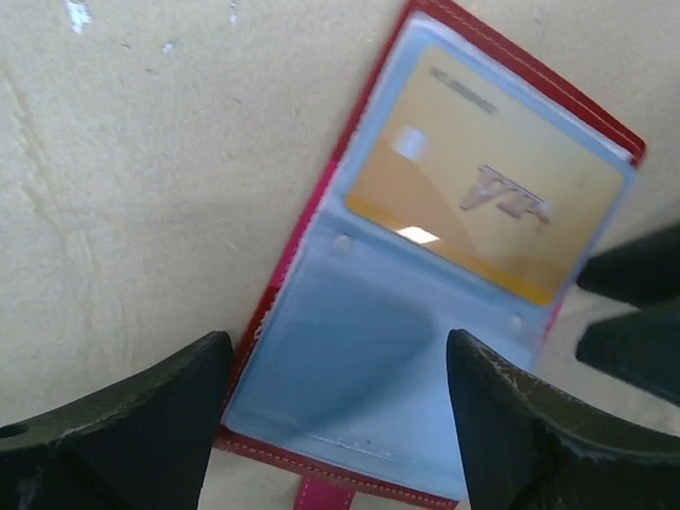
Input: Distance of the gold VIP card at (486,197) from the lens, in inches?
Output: 6.1 inches
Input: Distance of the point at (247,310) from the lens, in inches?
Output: 6.0 inches
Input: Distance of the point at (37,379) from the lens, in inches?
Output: 5.7 inches
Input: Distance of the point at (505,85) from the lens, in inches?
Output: 5.9 inches
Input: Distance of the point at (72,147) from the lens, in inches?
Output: 5.3 inches
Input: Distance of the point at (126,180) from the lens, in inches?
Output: 5.4 inches
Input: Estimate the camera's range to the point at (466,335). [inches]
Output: 5.4 inches
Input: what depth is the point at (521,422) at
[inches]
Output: 3.1 inches
